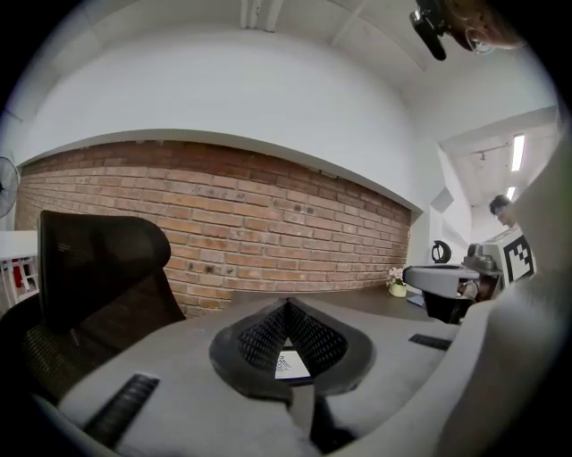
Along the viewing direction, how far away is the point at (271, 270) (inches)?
25.3 inches
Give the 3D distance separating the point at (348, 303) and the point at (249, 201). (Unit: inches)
27.6 inches
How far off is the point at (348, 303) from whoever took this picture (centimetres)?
59.3 centimetres
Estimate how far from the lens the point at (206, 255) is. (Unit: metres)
0.556 metres
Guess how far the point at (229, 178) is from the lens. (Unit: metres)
0.590 metres
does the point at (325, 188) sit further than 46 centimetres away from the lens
yes
